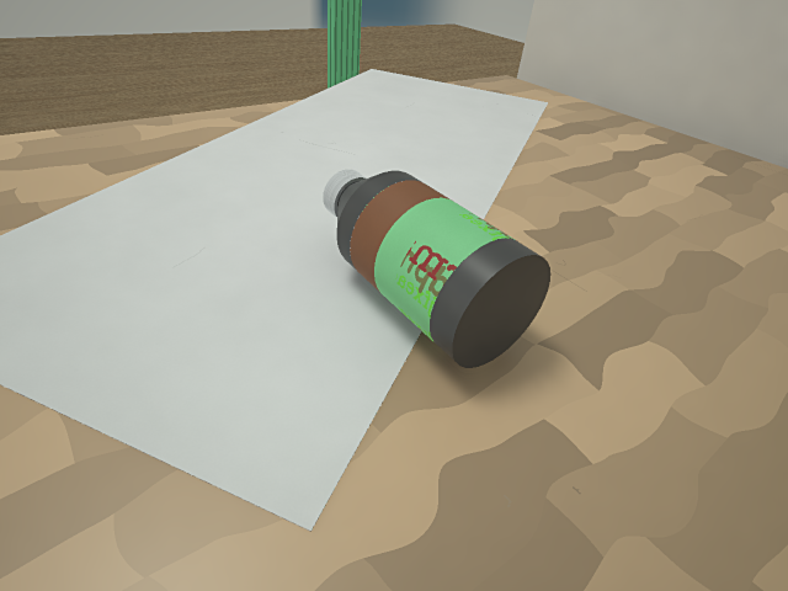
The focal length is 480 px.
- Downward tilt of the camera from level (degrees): 38
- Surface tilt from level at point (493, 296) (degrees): 90
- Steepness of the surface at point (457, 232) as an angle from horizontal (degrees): 15
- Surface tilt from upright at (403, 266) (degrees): 22
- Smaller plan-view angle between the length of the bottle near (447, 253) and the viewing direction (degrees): 40
